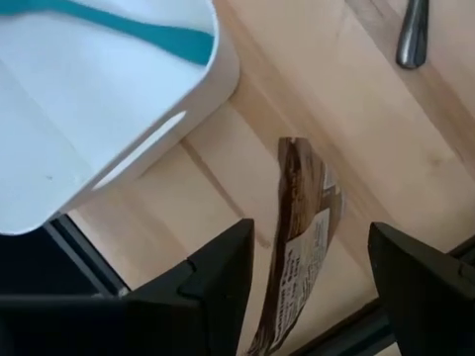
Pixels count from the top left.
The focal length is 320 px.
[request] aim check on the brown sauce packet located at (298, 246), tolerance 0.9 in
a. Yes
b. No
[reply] a
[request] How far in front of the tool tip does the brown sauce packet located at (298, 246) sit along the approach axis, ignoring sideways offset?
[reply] 5 mm.
